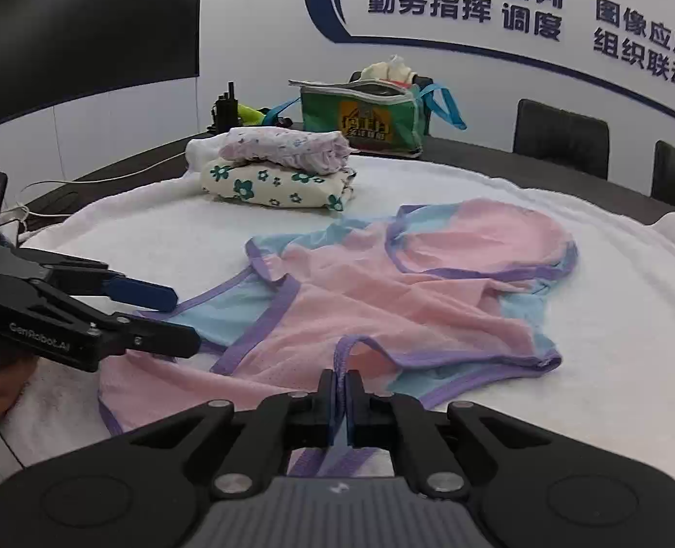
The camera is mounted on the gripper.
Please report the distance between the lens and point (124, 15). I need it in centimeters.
153.9 centimeters
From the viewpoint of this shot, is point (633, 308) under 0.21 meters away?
no
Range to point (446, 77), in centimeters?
222.2 centimeters
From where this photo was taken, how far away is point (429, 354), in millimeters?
216 millimeters
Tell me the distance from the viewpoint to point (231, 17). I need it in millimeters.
2299 millimeters
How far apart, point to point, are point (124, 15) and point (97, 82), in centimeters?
49.0 centimeters
